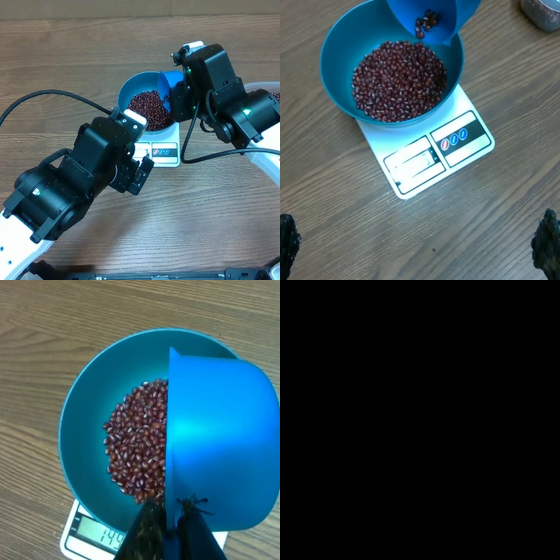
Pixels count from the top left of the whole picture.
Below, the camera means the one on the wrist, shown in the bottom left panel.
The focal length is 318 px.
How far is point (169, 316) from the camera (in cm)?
39.0
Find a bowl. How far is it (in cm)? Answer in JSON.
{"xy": [86, 406], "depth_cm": 28.3}
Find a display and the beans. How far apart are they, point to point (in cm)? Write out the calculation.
Display: pixel (99, 535), depth ~ 31.2 cm
Beans: pixel (130, 450), depth ~ 28.9 cm
Difference across the image ~ 9.4 cm
Depth difference = 31.2 - 28.9 = 2.3 cm
Distance = sqrt(difference across the image**2 + depth difference**2) = sqrt(9.4**2 + 2.3**2) = 9.7 cm
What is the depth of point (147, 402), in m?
0.308
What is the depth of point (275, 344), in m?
0.361
